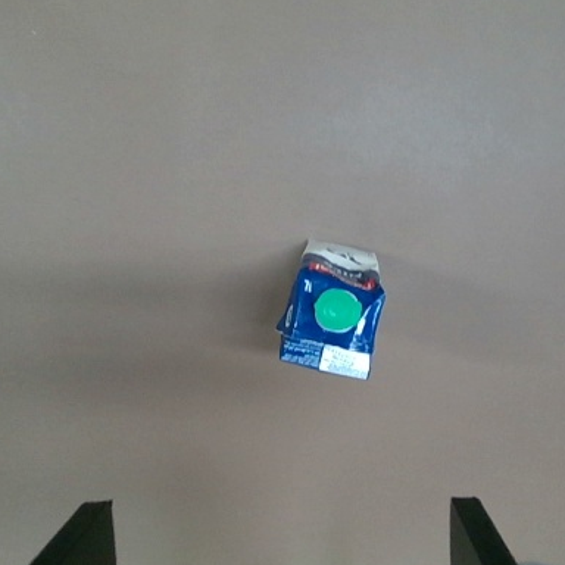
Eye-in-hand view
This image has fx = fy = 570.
[request] How far the fingers are from the green cap at (337, 306) (mm)? Roughly is fine. Reply in plain English.
[reply] About 273 mm.
